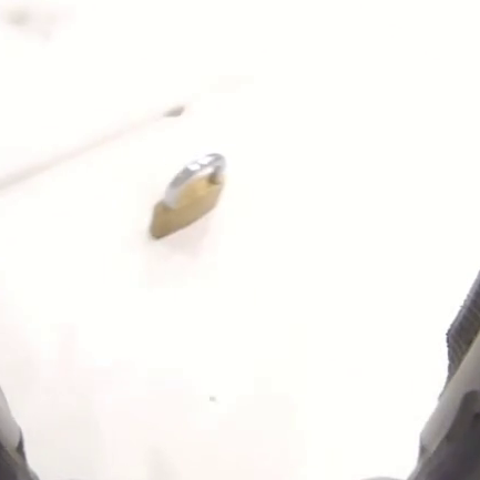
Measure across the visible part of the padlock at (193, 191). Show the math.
Real span ~ 6.1 cm
Edge pixels: (150, 235), (225, 160)
Apparent span = sqrt((225 - 150)**2 + (235 - 160)**2) = 106 px
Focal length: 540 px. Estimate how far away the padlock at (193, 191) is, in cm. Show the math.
Depth = focal length * real span / apparent span = 540 * 6.1 / 106 = 31.1 cm
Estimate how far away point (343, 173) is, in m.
0.360
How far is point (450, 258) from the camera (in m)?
0.346
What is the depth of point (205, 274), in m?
0.303
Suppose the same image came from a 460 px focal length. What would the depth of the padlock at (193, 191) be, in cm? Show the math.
Depth = focal length * real span / apparent span = 460 * 6.1 / 106 = 26.5 cm
